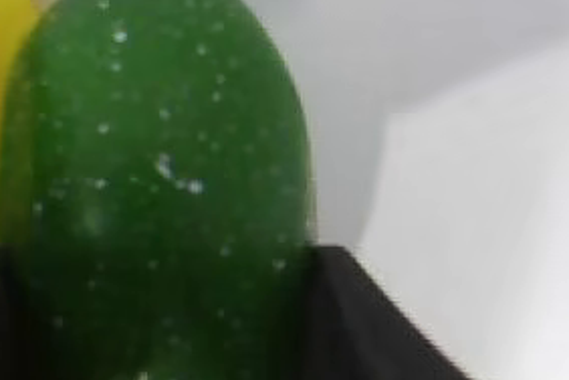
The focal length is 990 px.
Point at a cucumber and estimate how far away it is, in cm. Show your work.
Pixel: (152, 195)
Edge pixels: (24, 298), (296, 305)
Size in the image = sqrt((296 - 24)**2 + (305 - 298)**2) = 272 px
Actual size ~ 3.0 cm
Depth = focal length * actual size / size in the image = 990 * 3.0 / 272 = 10.9 cm
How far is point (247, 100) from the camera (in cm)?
10.9
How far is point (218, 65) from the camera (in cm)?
10.8
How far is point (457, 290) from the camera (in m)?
0.135
